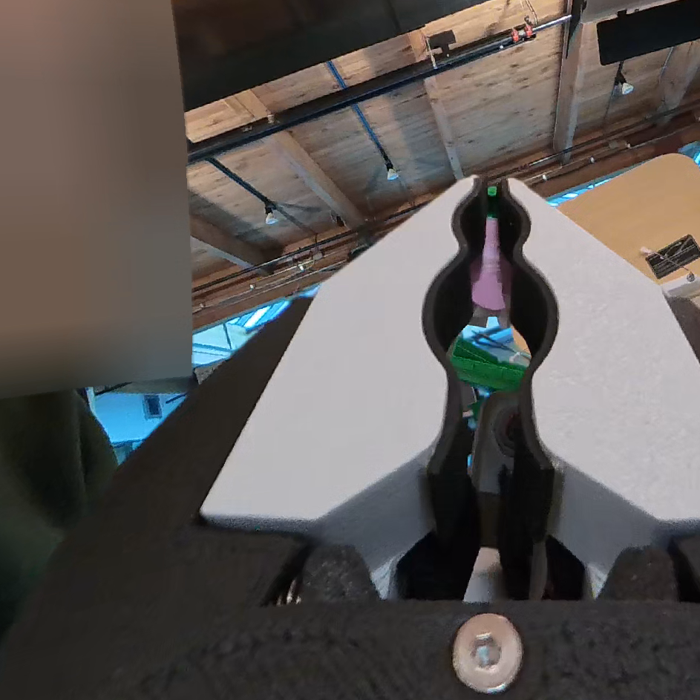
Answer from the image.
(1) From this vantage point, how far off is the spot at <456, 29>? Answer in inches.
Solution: About 149.1 in
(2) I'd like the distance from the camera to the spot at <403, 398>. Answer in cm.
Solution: About 8.1 cm
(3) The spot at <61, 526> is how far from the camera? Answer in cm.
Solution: About 33.0 cm
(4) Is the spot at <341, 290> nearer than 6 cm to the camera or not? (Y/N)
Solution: N
